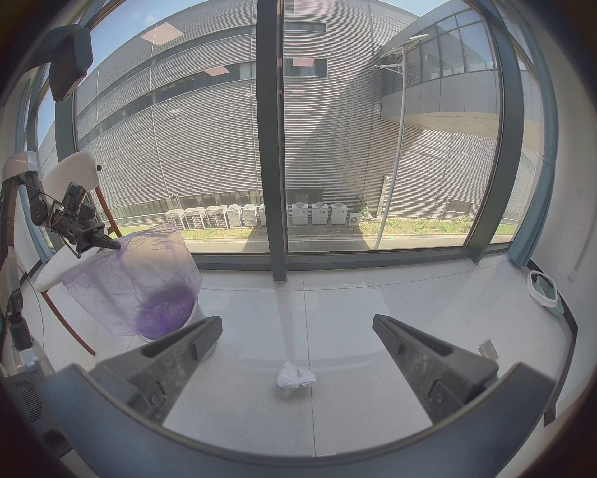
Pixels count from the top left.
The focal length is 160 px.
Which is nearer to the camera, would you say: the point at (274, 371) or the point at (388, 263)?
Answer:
the point at (274, 371)
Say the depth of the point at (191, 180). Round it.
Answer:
68 centimetres
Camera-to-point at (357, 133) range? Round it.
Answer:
59 centimetres
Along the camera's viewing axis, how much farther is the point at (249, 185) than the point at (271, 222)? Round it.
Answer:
10 centimetres
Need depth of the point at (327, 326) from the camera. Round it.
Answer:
58 centimetres
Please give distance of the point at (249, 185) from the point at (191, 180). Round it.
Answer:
31 centimetres
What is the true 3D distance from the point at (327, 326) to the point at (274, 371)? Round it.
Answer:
25 centimetres
